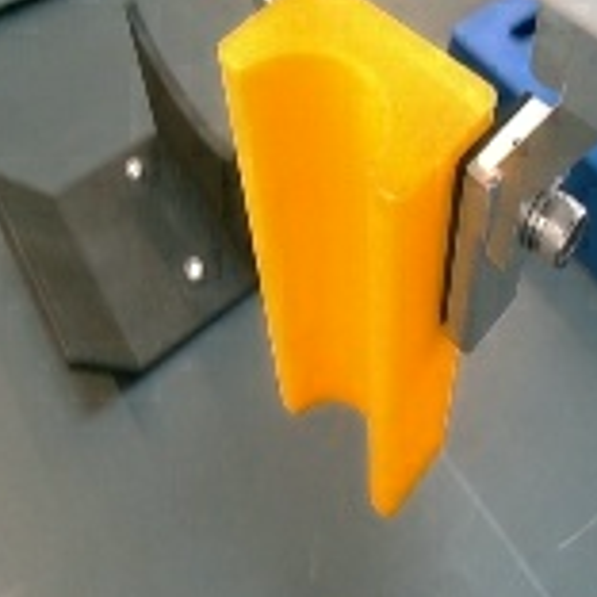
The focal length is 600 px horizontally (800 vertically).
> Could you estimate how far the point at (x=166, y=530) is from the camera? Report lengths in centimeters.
28.0
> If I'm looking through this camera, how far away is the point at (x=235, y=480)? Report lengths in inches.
11.4
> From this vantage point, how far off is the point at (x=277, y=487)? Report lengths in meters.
0.285
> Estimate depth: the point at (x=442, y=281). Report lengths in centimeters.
12.7
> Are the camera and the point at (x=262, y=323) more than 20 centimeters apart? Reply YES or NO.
YES.
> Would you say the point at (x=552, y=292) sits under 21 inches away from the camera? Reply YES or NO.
YES.
